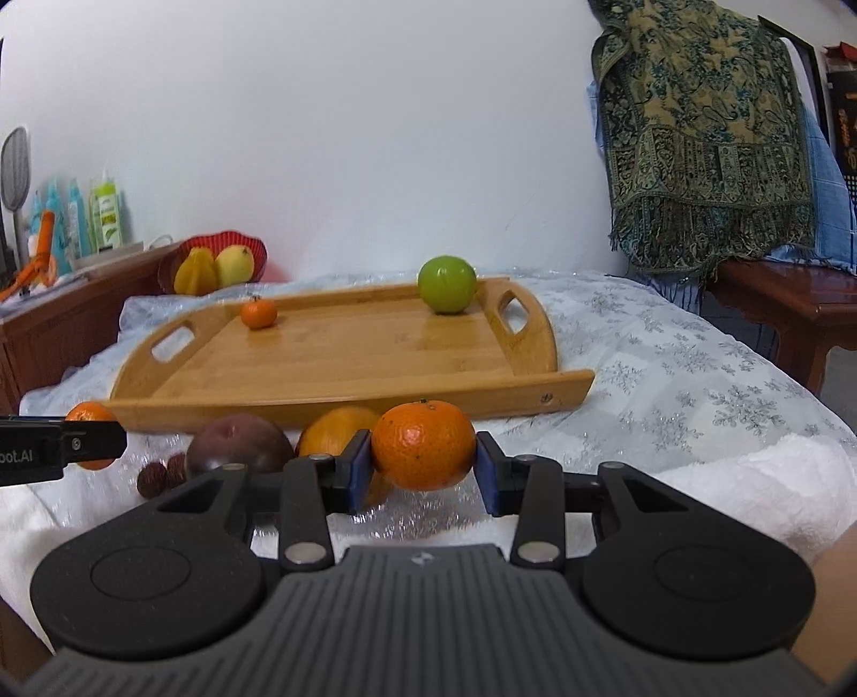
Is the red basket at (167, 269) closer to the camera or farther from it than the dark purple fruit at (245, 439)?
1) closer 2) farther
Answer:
2) farther
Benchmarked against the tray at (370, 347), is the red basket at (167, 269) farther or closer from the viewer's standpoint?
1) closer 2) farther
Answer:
2) farther
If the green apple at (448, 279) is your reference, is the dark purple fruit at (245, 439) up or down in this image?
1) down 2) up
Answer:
1) down
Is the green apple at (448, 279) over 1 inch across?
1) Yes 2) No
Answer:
1) Yes
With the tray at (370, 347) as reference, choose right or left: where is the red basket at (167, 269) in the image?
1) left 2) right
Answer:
1) left
